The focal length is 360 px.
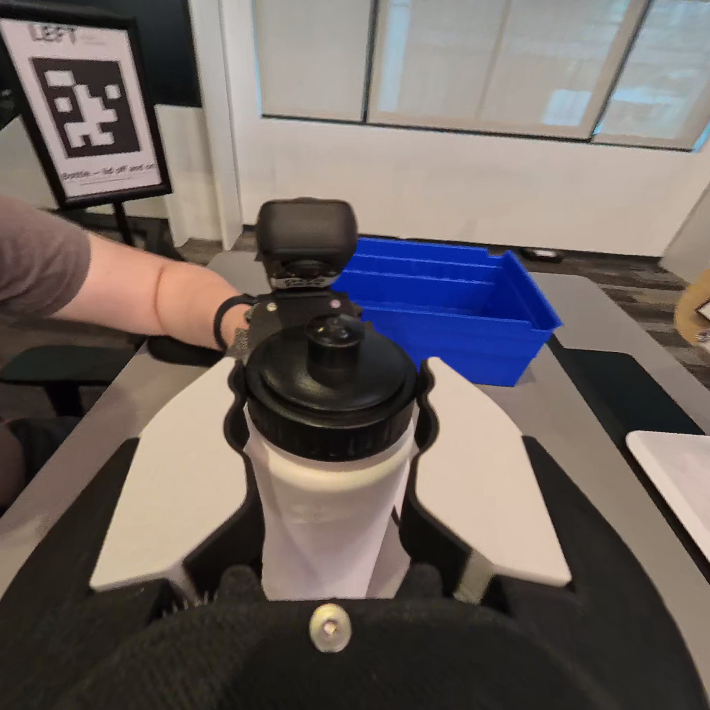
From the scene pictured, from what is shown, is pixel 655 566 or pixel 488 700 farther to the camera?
pixel 655 566

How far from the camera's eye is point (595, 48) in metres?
2.387

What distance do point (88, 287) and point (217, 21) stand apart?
101.18 inches

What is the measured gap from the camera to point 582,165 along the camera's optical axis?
8.807ft

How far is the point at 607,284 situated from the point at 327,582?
10.302 feet

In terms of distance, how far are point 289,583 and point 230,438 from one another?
0.403 ft

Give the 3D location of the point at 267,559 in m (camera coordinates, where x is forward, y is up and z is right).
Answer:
(0.168, -0.102, -0.044)

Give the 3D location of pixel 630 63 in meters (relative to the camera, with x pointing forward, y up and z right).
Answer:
(2.430, 1.765, 1.673)

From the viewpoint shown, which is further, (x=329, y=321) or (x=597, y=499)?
(x=597, y=499)

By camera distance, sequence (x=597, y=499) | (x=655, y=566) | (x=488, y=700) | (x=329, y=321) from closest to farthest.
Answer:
(x=488, y=700) → (x=329, y=321) → (x=655, y=566) → (x=597, y=499)

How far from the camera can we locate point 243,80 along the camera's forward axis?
93.48 inches

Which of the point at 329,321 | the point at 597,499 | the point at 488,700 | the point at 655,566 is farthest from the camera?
the point at 597,499

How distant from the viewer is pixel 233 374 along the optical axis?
0.372ft

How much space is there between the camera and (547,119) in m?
2.583

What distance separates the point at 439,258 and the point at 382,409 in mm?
496

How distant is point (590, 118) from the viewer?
8.473 feet

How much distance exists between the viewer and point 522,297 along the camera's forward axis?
1.604 feet

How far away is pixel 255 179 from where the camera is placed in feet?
8.852

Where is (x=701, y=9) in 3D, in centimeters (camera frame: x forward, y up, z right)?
(230.2, 194.5, 195.2)

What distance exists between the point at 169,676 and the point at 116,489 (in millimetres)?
42

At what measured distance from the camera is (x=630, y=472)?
1.219 ft

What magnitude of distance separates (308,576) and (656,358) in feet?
1.988
